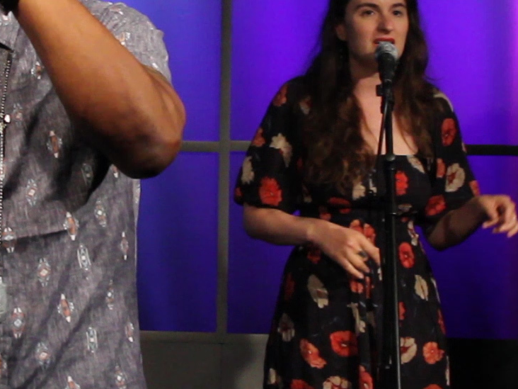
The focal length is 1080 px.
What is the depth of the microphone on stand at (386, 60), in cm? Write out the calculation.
Edge pixels: (387, 41), (387, 83)
Actual span ≈ 11.3 cm
Span in pixels = 83 − 41 = 42 px
Depth = focal length × actual span / span in pixels = 1080 × 11.3 / 42 = 290.6 cm
